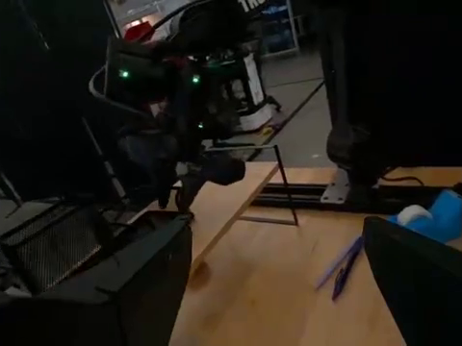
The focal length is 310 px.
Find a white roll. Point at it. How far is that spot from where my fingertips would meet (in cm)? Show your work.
Where the fingertips would meet: at (278, 230), depth ≈ 11.0 cm
White roll: at (415, 210), depth ≈ 49.3 cm
Ahead = object depth - fingertip depth = 49.3 - 11.0 = 38.3 cm
Right of the fingertips ≈ 25.4 cm
Down from the fingertips ≈ 3.7 cm
Straight-line distance = √(ahead² + right² + down²) = √(38.3² + 25.4² + 3.7²) = 46.1 cm
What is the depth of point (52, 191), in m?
3.02
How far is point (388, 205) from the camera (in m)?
0.59
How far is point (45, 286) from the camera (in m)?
0.38
